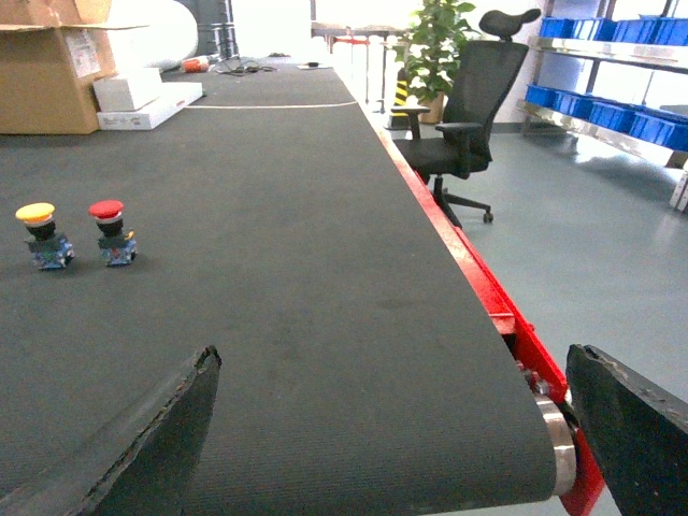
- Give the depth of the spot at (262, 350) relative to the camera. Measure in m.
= 0.424
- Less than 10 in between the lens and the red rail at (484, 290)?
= no
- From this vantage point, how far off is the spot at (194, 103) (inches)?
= 58.5
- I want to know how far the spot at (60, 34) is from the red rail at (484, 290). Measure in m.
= 1.122
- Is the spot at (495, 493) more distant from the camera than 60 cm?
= no
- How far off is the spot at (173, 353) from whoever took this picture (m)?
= 0.419
